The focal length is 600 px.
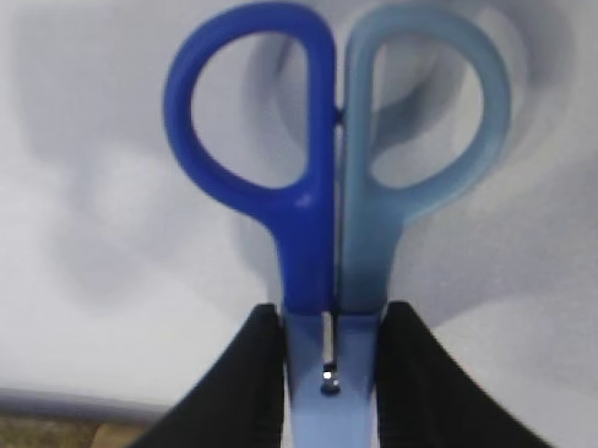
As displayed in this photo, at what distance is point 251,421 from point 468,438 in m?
0.028

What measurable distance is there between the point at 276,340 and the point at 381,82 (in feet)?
0.157

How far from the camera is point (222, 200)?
10.0 cm

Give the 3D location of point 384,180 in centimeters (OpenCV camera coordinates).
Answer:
(1.6, -0.8, 11.1)

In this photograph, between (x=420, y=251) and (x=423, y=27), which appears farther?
(x=420, y=251)

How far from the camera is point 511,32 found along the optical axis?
96 mm

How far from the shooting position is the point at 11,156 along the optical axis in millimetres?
120

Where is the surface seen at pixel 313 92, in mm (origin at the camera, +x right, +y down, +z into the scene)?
(2, -20, 90)

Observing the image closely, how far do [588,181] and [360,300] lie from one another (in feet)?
0.152

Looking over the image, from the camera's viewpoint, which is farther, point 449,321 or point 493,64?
point 449,321

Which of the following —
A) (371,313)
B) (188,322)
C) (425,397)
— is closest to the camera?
(425,397)

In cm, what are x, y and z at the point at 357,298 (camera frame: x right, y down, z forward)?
(1.0, 1.3, 10.7)

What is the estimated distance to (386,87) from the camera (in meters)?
0.102

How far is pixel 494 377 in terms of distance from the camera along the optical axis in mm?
131

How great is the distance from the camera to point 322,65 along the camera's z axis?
8.8 centimetres

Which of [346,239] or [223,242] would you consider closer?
[346,239]

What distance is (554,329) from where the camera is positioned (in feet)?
0.403

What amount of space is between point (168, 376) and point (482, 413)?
0.274 ft

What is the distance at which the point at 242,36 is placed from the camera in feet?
0.291

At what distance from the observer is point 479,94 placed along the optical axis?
10.1 centimetres

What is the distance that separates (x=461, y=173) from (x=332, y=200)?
0.022 m

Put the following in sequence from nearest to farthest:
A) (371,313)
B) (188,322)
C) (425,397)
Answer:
(425,397) → (371,313) → (188,322)

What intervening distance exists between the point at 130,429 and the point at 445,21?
11.7cm
